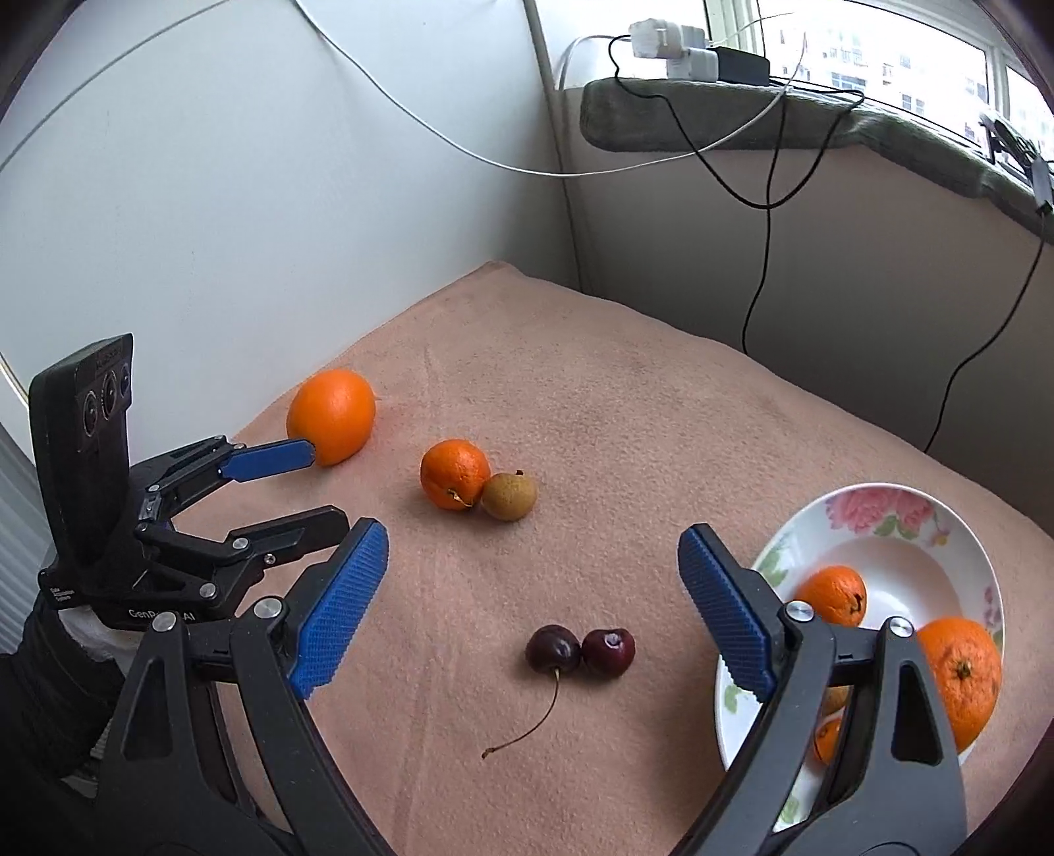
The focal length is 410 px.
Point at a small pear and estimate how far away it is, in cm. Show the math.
Location: (510, 494)
Opposite edges: (493, 516), (524, 474)
Span in pixels = sqrt((524 - 493)^2 + (516 - 474)^2) = 52 px
Physical span ≈ 2.9 cm
Distance from the camera = focal length * physical span / span in pixels = 410 * 2.9 / 52 = 22.9 cm
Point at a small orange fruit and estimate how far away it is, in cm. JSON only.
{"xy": [334, 405], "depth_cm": 25.7}
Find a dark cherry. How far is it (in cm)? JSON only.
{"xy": [609, 652], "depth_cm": 15.0}
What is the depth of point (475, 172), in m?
0.374
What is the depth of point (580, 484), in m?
0.229
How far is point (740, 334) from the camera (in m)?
0.399
